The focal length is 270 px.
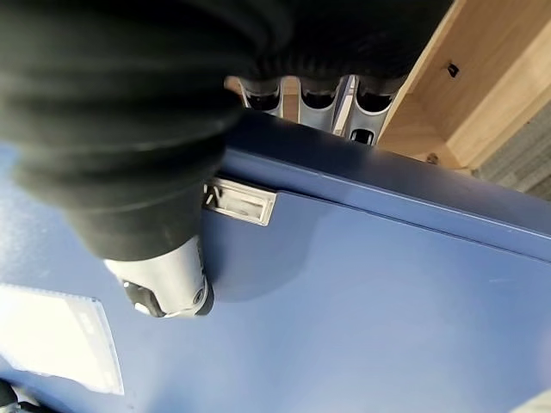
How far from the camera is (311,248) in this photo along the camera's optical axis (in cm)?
10.0

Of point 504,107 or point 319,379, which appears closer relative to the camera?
point 319,379

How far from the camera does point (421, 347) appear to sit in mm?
122

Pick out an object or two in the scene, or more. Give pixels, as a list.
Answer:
- folder (371,284)

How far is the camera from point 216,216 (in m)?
0.097

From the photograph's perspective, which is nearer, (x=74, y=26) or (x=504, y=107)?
(x=74, y=26)

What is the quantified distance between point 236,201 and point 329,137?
0.044 meters

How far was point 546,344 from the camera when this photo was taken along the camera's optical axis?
11.5cm

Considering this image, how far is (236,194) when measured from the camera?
3.46 inches

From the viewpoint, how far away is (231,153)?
0.081 meters

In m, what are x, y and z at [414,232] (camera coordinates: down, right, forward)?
(0.005, 0.054, 0.096)

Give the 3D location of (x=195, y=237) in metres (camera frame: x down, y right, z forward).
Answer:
(0.006, -0.020, 0.084)

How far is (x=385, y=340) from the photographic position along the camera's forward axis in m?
0.123

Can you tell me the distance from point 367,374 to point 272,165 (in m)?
0.122

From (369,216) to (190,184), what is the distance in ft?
0.199

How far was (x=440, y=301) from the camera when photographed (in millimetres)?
108

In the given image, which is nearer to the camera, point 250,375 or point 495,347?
point 495,347

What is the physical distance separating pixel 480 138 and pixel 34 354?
102.4 cm
